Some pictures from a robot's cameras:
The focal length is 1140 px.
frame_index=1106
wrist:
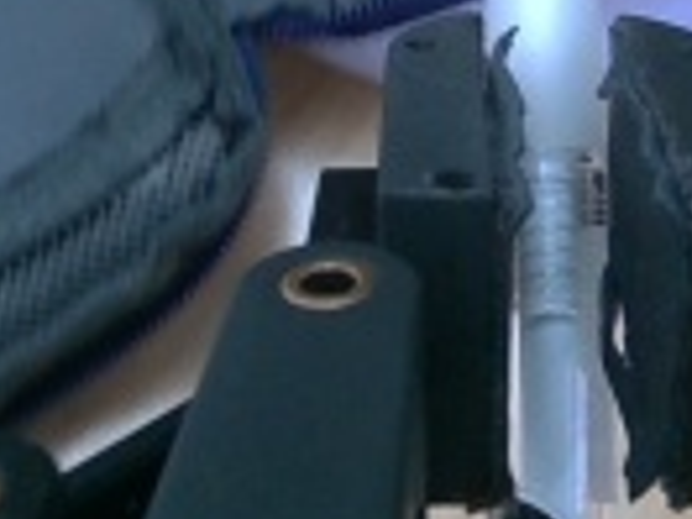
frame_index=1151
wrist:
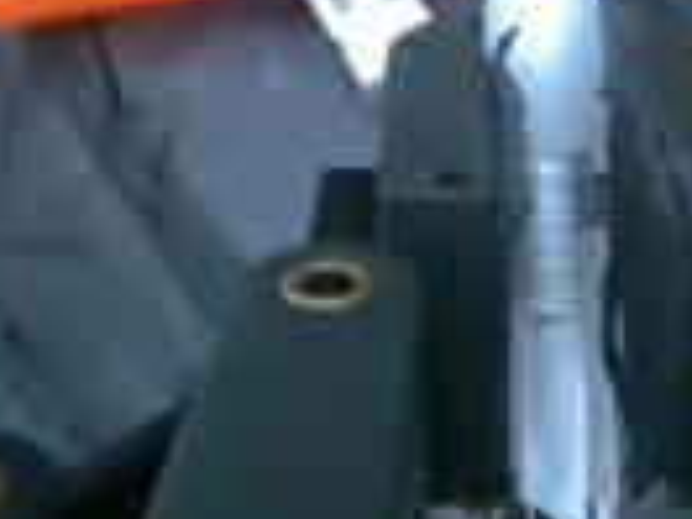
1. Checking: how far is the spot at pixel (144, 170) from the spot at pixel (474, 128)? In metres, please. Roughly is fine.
0.13 m
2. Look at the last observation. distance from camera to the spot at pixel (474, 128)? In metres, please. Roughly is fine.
About 0.09 m.
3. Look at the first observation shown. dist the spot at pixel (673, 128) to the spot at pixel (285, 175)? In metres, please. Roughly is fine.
That's roughly 0.12 m.
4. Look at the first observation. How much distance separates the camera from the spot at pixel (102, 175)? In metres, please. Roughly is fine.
I'd estimate 0.17 m.
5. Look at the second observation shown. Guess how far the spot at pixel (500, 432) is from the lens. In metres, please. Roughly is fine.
Somewhere near 0.09 m.
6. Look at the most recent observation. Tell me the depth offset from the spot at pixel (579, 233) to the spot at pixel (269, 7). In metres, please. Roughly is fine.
Approximately 0.12 m.
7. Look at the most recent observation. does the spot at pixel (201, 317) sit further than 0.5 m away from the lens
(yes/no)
No
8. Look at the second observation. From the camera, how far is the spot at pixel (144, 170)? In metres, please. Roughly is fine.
It's 0.21 m away.
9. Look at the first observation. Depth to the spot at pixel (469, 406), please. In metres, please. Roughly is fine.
Roughly 0.09 m from the viewpoint.
